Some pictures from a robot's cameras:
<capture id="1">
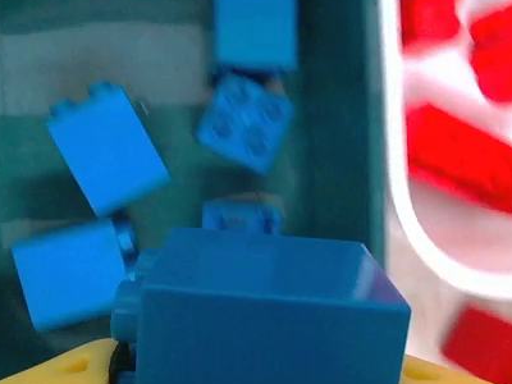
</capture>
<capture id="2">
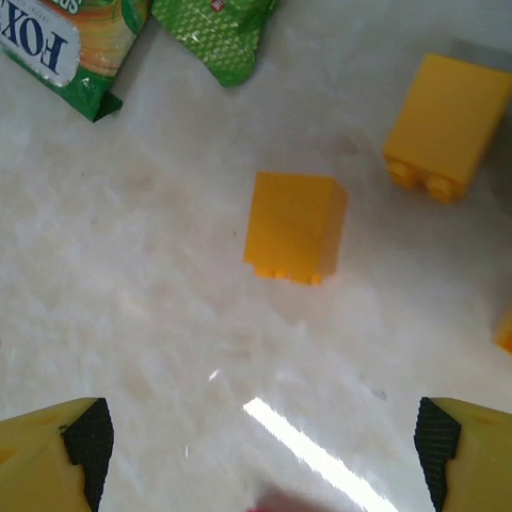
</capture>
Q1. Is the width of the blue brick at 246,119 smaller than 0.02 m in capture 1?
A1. No.

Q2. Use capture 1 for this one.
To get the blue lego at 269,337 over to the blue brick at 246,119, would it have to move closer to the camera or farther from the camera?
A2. farther

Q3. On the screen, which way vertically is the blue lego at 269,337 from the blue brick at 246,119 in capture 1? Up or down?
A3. down

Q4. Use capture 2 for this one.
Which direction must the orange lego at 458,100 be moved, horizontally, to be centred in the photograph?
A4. left

